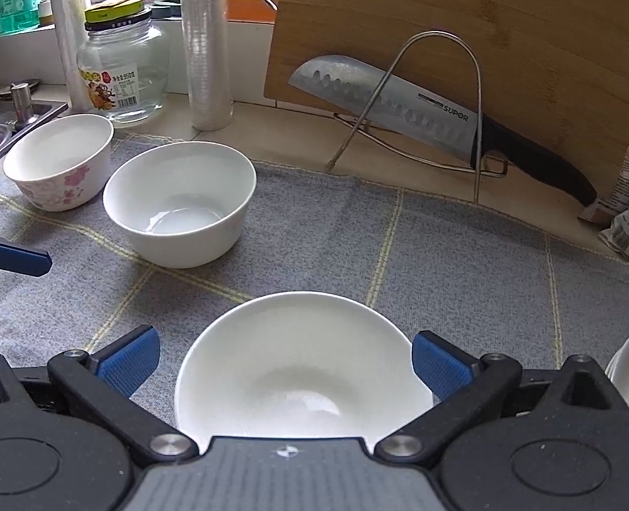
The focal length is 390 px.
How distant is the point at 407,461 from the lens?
0.053 metres

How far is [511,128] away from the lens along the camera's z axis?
30.0cm

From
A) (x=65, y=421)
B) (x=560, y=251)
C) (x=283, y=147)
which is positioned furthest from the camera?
(x=283, y=147)

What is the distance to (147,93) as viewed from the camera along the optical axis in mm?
401

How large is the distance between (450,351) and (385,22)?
293 mm

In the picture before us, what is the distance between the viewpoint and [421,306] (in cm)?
26.4

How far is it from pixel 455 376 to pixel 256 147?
1.120 ft

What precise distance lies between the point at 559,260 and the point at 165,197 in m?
0.345

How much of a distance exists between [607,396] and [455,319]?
0.636 feet

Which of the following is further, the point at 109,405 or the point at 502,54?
the point at 502,54

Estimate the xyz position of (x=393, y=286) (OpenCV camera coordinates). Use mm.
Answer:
(57, 22, 275)

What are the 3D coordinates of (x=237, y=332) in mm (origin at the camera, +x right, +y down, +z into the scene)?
(-37, 38, 187)

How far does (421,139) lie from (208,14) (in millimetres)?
240

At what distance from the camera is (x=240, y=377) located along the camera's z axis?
192 millimetres

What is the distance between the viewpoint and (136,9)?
0.341 metres

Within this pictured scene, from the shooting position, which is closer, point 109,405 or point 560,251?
point 109,405

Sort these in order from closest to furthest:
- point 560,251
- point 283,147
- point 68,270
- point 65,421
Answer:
1. point 65,421
2. point 68,270
3. point 560,251
4. point 283,147

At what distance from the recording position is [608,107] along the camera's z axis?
0.857 feet

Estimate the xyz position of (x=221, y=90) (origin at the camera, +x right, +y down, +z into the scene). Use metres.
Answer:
(-0.099, -0.178, 0.389)

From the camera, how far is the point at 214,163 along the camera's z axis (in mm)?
295

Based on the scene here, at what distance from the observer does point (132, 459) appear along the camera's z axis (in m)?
0.053

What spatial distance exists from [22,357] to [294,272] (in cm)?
20.2
